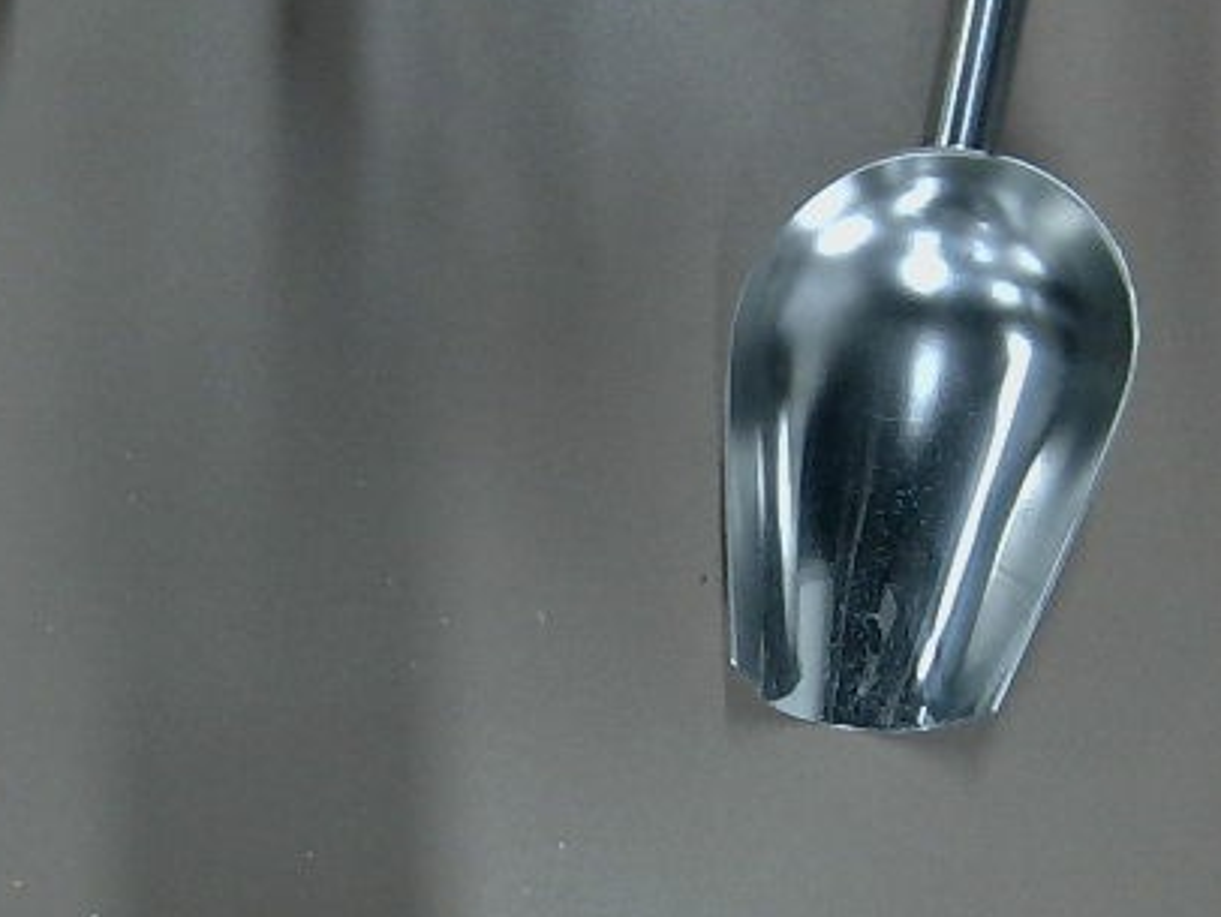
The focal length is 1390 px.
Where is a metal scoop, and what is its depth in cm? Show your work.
Position in the image: (930, 362)
Opposite edges: (771, 253), (1128, 372)
Size in the image = sqrt((1128 - 771)**2 + (372 - 253)**2) = 376 px
Actual size ~ 9.0 cm
Depth = focal length * actual size / size in the image = 1390 * 9.0 / 376 = 33.3 cm
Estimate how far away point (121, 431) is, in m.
0.393
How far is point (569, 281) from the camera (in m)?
0.382
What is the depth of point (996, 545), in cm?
34.6
